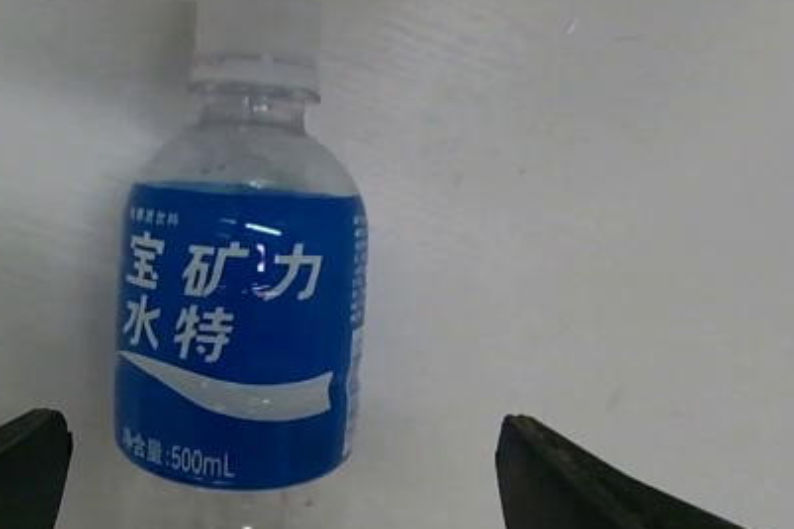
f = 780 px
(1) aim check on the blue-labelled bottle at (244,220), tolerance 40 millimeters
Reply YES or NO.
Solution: YES
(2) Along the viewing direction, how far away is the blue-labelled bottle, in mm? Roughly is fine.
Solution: 167 millimeters
